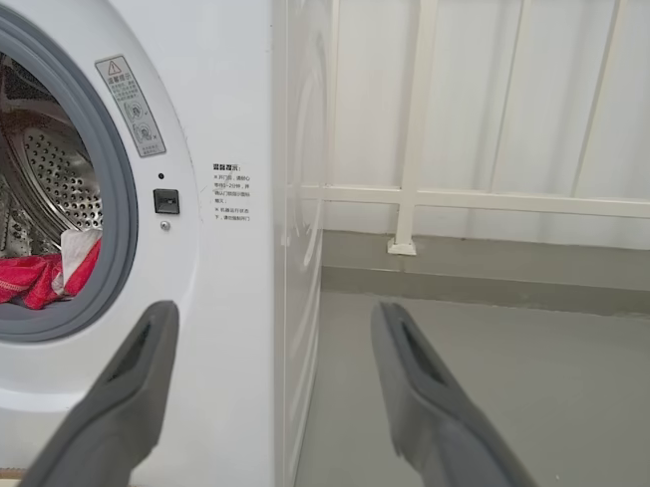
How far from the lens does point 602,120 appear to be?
1.310m

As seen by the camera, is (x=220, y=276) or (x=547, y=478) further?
(x=547, y=478)

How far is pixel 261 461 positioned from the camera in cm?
48.8

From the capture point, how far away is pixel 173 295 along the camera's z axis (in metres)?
0.446

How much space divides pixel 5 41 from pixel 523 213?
1379 mm

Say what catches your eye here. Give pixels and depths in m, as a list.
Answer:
- white railing (421,79): 1.215 m

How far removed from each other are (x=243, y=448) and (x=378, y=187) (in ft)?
3.242

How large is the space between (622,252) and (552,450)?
840 millimetres

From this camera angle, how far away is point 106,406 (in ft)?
0.241

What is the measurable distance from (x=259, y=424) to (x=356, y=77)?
3.576 feet

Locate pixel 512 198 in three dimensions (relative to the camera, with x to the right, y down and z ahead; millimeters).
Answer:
(473, -112, 1328)

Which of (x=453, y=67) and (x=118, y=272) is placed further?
(x=453, y=67)

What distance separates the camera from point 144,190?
414 millimetres

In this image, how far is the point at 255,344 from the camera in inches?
17.18

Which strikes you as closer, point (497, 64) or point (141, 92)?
point (141, 92)

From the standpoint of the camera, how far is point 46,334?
47.7 cm

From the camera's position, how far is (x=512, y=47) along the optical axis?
4.269ft

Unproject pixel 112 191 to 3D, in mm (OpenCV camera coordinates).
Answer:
(-186, -46, 410)
